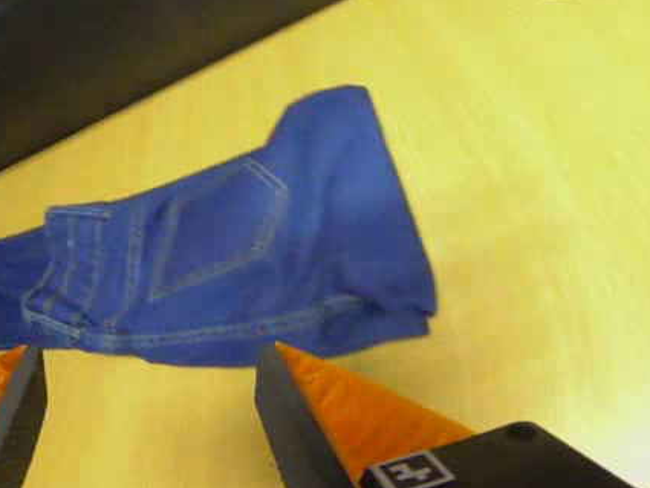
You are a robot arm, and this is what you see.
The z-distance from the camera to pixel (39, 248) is 0.490 m.
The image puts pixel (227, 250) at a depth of 0.380 m.
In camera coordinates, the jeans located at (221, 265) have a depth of 0.376 m.
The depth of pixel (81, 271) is 0.413 m.
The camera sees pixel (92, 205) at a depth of 0.425 m.
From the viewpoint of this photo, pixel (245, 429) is 0.320 m away.
